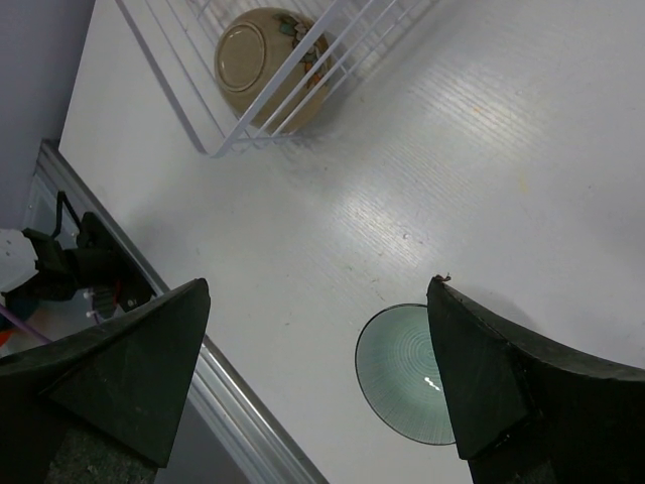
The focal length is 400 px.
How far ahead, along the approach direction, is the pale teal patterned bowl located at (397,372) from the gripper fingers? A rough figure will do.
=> 2 in
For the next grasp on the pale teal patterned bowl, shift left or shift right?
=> Right
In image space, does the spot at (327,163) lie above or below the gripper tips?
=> Above
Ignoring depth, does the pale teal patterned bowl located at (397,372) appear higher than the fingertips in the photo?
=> No
